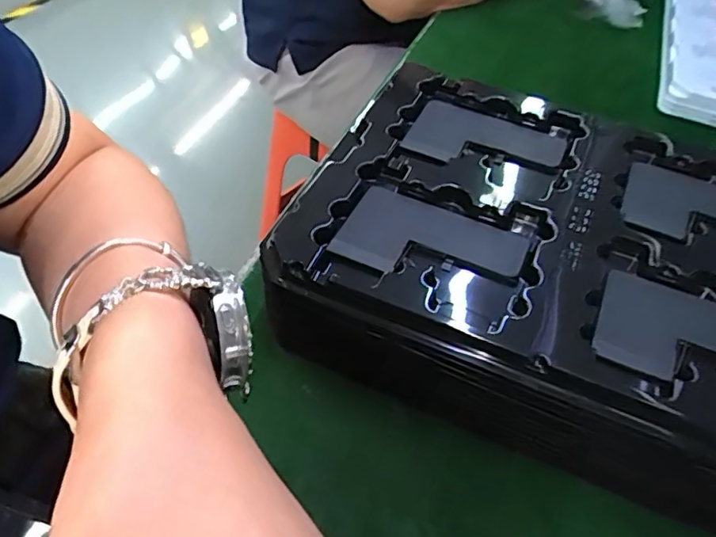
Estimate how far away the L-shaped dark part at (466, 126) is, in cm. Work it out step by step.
Edge pixels: (414, 121), (558, 166)
Physical span ≈ 9.6 cm
Span in pixels = √((558 - 414)² + (166 - 121)²) = 151 px
Focal length ≈ 570 px
Depth = focal length × physical span / span in pixels = 570 × 9.6 / 151 = 36.2 cm
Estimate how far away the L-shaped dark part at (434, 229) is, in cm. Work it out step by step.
Edge pixels: (347, 218), (516, 276)
Physical span ≈ 9.5 cm
Span in pixels = √((516 - 347)² + (276 - 218)²) = 179 px
Depth = focal length × physical span / span in pixels = 570 × 9.5 / 179 = 30.3 cm
